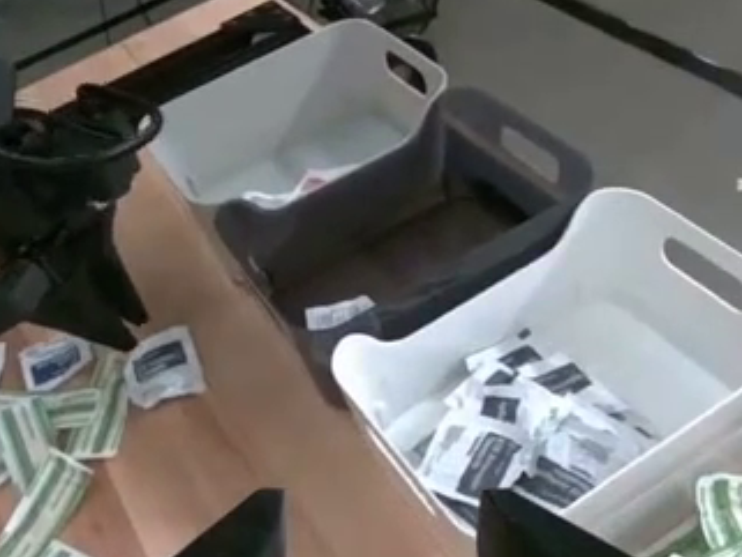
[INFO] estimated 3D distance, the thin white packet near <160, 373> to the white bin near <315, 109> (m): 0.261
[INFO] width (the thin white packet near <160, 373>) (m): 0.049
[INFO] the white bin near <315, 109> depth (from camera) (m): 0.601
